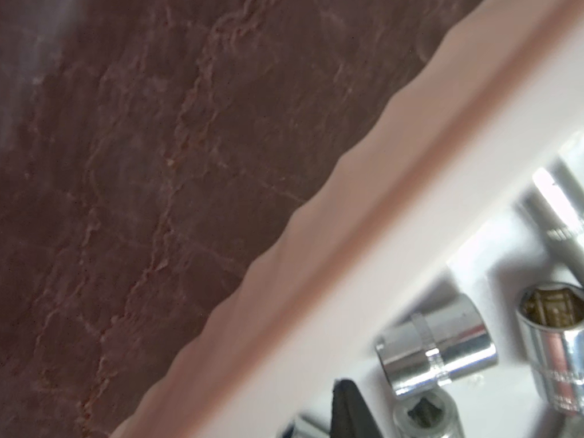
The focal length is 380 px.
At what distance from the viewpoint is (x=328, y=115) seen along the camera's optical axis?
0.088 metres

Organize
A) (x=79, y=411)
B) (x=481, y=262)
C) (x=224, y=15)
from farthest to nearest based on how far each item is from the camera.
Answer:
(x=79, y=411) → (x=481, y=262) → (x=224, y=15)

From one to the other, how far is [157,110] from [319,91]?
38mm

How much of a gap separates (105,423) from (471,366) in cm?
10.8

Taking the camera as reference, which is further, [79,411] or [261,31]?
[79,411]

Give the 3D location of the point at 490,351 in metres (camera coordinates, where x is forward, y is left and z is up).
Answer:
(0.094, -0.047, -0.029)

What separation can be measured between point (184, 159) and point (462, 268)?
0.075 meters

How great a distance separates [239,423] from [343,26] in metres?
0.074

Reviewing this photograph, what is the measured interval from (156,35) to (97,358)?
8.7cm

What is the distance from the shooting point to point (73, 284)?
10.6 centimetres

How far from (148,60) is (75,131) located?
0.96 inches

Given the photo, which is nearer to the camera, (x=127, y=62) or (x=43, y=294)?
(x=127, y=62)

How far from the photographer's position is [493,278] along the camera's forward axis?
0.102 m

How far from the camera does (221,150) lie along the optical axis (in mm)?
91

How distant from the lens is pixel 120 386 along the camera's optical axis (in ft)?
0.392

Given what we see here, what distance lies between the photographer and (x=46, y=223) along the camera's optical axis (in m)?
0.099

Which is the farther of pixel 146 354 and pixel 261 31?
pixel 146 354

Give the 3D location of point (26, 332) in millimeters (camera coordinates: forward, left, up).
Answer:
(113, 76, -30)

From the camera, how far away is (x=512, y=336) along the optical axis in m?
0.109

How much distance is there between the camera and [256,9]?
0.258 feet

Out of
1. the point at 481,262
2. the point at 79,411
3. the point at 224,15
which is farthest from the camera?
the point at 79,411

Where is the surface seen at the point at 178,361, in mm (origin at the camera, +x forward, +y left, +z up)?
(114, 32, -38)

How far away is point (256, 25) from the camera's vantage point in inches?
3.15
